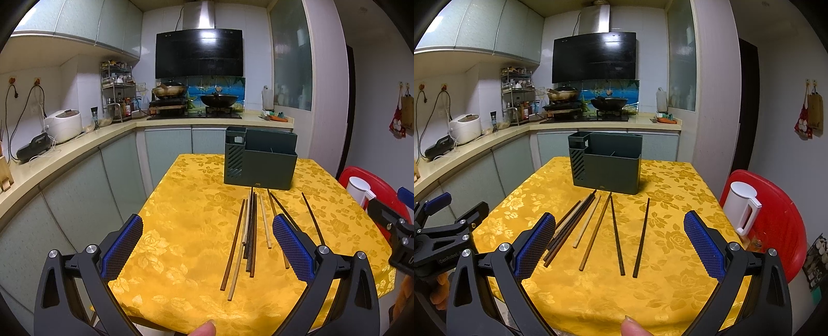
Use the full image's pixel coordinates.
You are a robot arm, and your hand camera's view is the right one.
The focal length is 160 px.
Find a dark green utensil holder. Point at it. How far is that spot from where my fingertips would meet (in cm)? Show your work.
Where the fingertips would meet: pixel (620, 213), depth ≈ 12.9 cm
Dark green utensil holder: pixel (608, 165), depth ≈ 44.4 cm
Ahead = object depth − fingertip depth = 44.4 − 12.9 = 31.5 cm
Right of the fingertips ≈ -3.3 cm
Down from the fingertips ≈ -4.7 cm
Distance = √(ahead² + right² + down²) = √(31.5² + (-3.3)² + (-4.7)²) = 32.0 cm
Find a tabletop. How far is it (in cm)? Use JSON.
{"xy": [685, 292], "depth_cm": 18.7}
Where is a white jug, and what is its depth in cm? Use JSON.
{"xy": [741, 206], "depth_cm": 48.4}
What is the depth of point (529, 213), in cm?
36.3
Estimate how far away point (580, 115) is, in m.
1.451
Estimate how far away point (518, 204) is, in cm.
39.2
